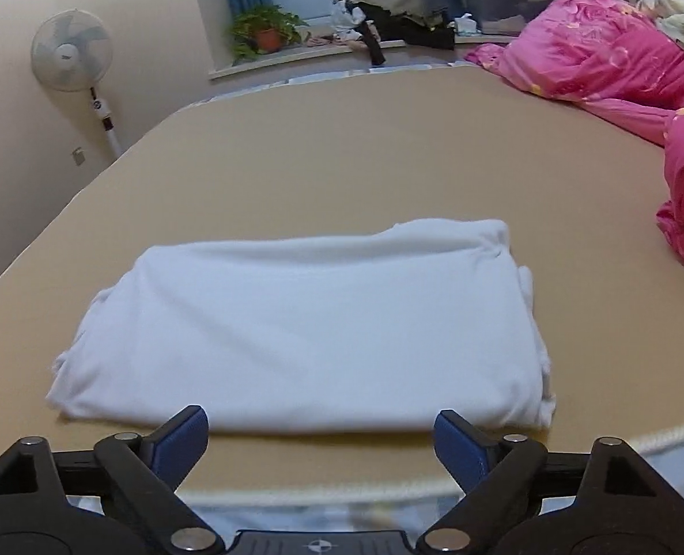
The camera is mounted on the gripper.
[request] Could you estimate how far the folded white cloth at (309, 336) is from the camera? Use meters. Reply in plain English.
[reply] Along the camera's viewing axis, the folded white cloth at (309, 336) is 0.406 meters out.
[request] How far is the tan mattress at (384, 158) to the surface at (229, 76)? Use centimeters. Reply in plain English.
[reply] In the real scene, the tan mattress at (384, 158) and the surface at (229, 76) are separated by 175.2 centimeters, point to point.
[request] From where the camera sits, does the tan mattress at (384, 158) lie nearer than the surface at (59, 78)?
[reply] yep
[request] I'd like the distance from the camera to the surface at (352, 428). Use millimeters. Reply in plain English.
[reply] From the viewpoint of this photo, the surface at (352, 428) is 324 millimeters away.
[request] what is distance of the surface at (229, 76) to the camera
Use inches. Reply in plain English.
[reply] The surface at (229, 76) is at a depth of 83.7 inches.
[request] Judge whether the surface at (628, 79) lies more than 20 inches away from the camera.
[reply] yep
